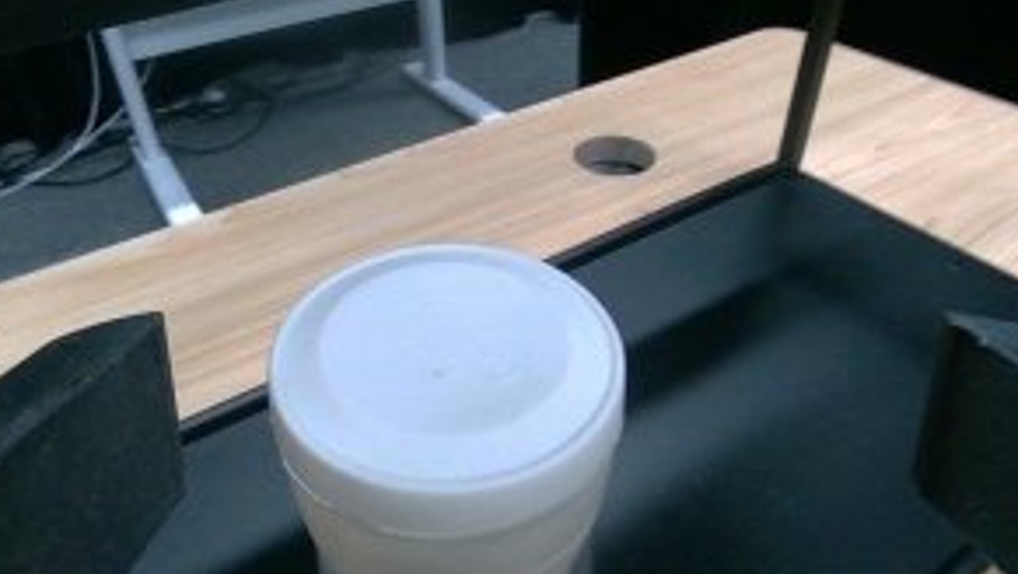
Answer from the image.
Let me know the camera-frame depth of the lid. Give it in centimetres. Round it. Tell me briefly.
The camera is separated from the lid by 12 centimetres.
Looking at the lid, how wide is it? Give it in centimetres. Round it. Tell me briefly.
In reality, the lid is 5 centimetres wide.
